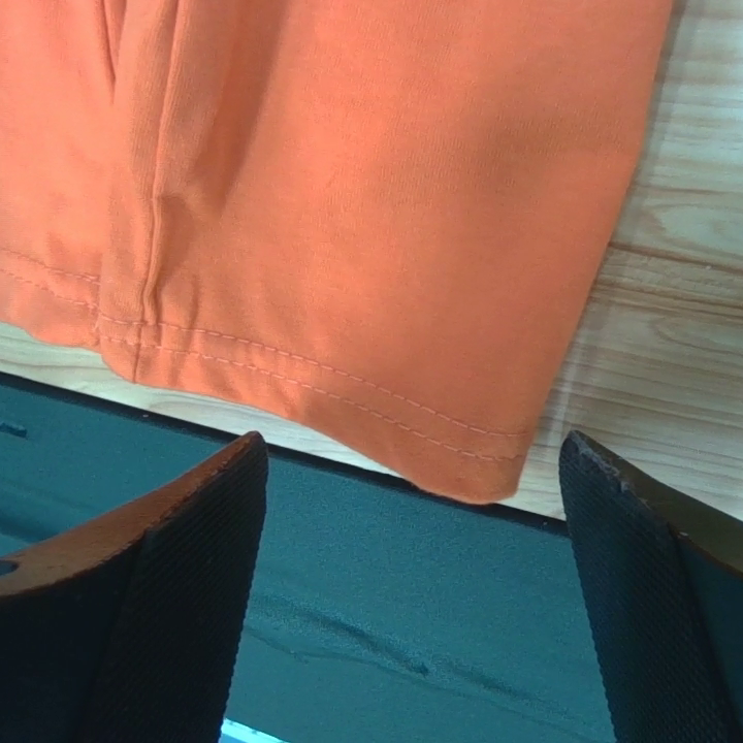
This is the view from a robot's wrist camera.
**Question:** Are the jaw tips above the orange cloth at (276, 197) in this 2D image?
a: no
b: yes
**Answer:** a

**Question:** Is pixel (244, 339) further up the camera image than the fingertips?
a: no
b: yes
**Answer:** b

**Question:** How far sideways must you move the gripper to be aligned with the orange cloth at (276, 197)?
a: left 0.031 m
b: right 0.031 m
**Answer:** a

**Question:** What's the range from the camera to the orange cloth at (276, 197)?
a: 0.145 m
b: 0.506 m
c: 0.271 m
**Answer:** a

